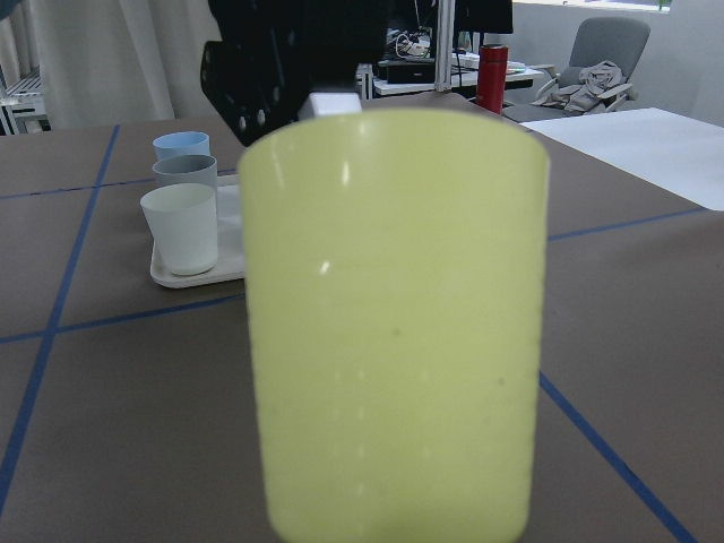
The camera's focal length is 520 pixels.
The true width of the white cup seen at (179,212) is 6.5 cm.
